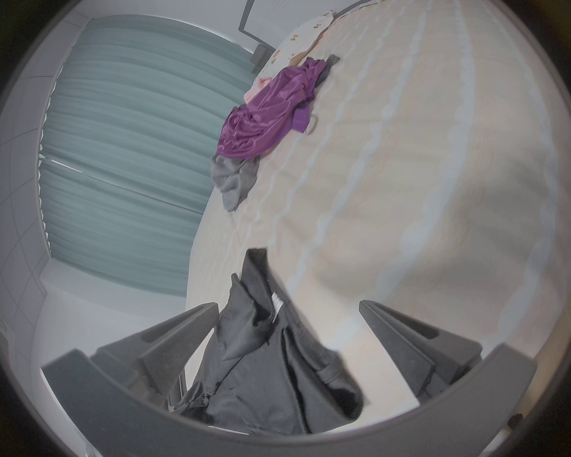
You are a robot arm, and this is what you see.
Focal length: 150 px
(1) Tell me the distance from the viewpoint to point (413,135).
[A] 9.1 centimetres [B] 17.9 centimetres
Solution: A
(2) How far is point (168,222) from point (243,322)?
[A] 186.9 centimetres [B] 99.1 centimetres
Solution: A
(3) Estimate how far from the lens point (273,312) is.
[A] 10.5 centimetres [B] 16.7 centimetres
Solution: B
